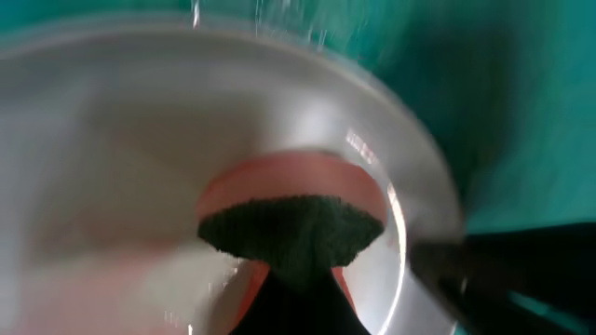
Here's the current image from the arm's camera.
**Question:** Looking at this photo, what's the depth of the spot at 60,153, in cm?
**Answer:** 8.3

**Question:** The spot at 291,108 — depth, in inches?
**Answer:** 3.7

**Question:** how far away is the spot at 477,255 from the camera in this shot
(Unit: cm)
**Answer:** 10.1

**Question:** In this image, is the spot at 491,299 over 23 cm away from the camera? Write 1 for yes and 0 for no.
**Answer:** 0

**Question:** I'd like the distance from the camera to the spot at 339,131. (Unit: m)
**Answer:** 0.099

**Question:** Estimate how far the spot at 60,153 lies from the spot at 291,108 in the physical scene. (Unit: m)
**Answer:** 0.066

